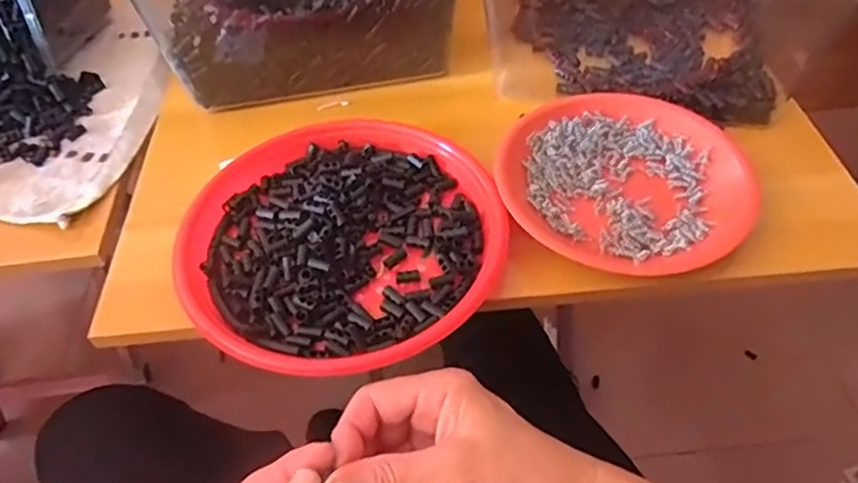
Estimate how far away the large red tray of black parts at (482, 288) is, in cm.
47.1
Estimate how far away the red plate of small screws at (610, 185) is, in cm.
50.7
